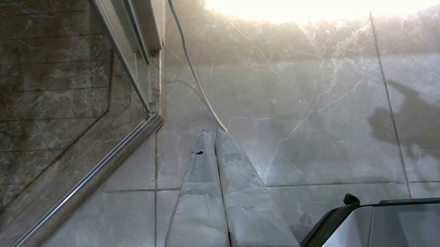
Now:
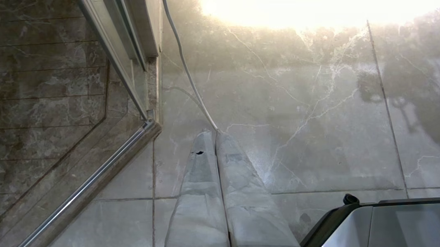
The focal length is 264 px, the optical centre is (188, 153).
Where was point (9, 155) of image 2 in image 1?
[13, 146]
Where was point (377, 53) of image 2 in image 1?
[380, 47]
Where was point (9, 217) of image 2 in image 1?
[14, 207]
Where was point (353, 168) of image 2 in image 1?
[354, 161]
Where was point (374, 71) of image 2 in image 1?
[377, 66]
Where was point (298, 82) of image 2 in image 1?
[300, 76]
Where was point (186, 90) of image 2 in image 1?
[189, 83]
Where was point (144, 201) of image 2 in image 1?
[146, 192]
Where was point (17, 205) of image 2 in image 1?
[21, 196]
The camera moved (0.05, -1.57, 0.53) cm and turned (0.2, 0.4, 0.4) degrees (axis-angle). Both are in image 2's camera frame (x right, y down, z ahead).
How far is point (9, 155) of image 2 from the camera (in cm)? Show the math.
In image 1: (13, 146)
Lens distortion: small
Corrected for the turn = (13, 146) rotated by (-0.2, -0.4, -0.4) degrees = (10, 148)
Shift in y = 148 - 155 = -7 px, too small to triangulate
Depth ≈ 59.9 cm
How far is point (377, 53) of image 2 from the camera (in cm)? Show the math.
In image 1: (380, 47)
Lens distortion: small
Corrected for the turn = (380, 47) rotated by (-0.2, -0.4, -0.4) degrees = (376, 47)
Shift in y = 47 - 53 = -6 px, too small to triangulate
Depth ≈ 67.2 cm
